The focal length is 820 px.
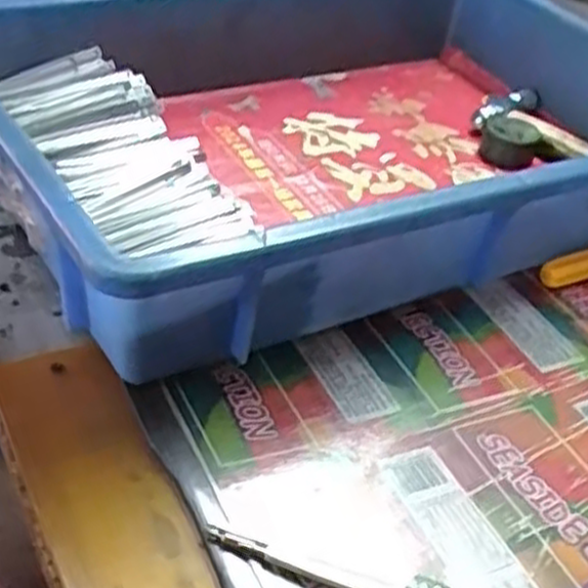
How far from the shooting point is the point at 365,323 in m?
0.424

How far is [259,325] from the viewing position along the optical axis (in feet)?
1.246

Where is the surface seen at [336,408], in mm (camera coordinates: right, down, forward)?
(20, 54, 381)

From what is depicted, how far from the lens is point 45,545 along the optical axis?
305mm

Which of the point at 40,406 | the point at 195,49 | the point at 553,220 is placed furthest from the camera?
the point at 195,49

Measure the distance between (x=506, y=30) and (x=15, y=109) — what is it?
0.378 meters

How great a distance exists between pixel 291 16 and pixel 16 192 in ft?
0.880

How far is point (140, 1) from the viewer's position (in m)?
0.526

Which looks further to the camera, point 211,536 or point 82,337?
point 82,337

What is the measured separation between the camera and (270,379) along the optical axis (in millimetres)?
390

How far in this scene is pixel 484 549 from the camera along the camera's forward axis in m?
0.330

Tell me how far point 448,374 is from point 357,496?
0.098 metres

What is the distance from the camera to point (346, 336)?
16.43 inches

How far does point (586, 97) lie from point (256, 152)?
248 millimetres

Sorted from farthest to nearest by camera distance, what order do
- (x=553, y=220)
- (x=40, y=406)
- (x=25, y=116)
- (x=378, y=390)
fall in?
1. (x=25, y=116)
2. (x=553, y=220)
3. (x=378, y=390)
4. (x=40, y=406)

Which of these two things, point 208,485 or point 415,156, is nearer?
point 208,485

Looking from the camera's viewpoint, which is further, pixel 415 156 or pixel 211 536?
pixel 415 156

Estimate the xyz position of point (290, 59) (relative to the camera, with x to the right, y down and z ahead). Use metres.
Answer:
(-0.004, -0.169, 0.624)

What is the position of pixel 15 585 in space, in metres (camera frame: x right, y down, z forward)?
(-0.366, 0.382, 1.015)

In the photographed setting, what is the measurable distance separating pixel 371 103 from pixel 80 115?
0.738 feet

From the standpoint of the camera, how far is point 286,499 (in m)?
0.331

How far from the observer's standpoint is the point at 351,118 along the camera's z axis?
598 mm

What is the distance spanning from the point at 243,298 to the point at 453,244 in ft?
0.393
